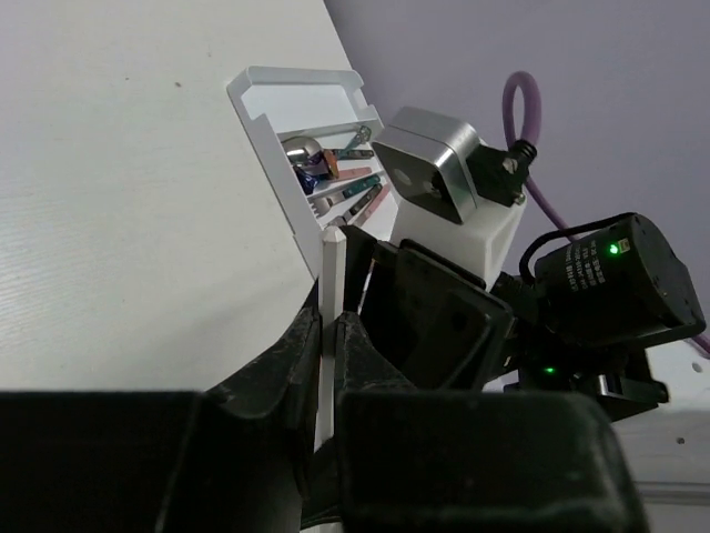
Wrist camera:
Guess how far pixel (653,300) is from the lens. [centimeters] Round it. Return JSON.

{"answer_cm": 19}

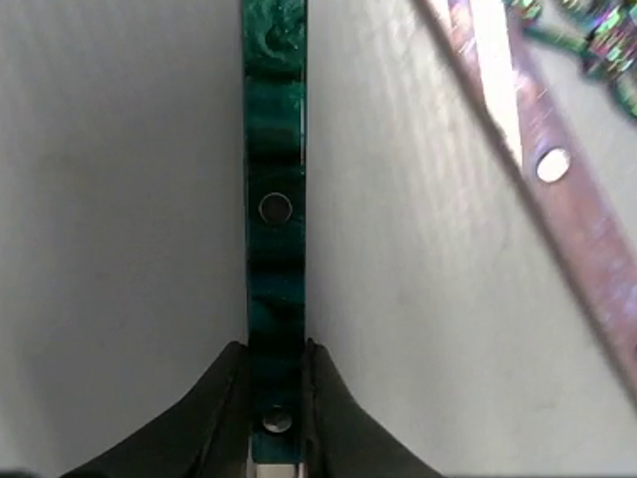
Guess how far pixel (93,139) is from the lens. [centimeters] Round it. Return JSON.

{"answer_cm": 13}

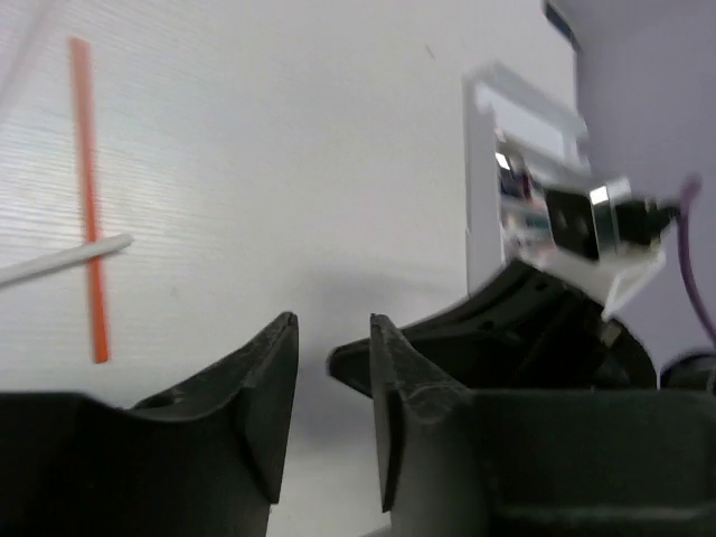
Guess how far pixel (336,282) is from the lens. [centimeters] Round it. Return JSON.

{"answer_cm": 37}

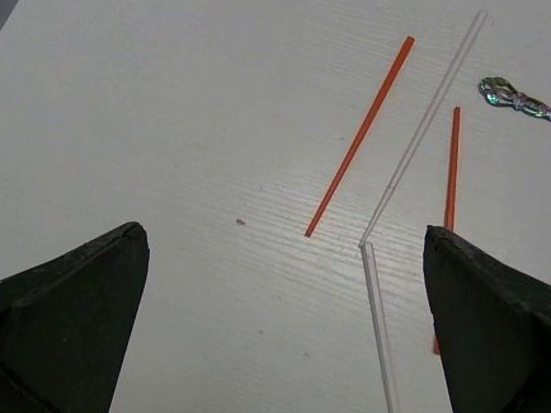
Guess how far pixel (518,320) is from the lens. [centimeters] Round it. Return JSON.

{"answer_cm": 8}

